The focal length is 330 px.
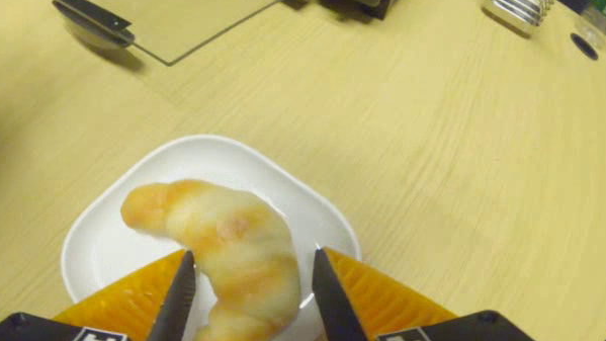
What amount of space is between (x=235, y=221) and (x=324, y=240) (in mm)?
54

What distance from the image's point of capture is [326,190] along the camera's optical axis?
189 millimetres

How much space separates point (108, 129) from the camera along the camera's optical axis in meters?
0.196

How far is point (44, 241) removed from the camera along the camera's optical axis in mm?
155

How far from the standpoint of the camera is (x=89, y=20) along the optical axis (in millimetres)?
192

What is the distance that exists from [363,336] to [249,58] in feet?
0.732

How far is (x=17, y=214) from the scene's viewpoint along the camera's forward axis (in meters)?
0.158

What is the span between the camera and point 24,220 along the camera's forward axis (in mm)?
158

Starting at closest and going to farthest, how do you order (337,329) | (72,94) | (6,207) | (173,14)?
(337,329) → (6,207) → (72,94) → (173,14)

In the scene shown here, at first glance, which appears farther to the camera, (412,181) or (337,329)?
(412,181)

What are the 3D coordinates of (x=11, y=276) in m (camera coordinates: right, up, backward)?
(-0.188, -0.093, -0.138)

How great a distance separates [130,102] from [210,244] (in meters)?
0.144

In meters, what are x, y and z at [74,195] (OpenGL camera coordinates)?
(-0.146, -0.024, -0.171)

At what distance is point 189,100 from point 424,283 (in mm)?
205

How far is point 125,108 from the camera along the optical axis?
0.205m

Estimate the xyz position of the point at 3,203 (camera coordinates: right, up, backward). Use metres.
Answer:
(-0.215, -0.038, -0.158)

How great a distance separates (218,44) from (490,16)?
0.319 m

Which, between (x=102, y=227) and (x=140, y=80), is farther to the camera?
(x=140, y=80)

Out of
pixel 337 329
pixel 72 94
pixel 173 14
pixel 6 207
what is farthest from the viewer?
pixel 173 14

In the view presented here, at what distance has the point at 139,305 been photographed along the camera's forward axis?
96 millimetres

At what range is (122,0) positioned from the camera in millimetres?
259

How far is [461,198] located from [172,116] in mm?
204

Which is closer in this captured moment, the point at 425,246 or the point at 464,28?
the point at 425,246
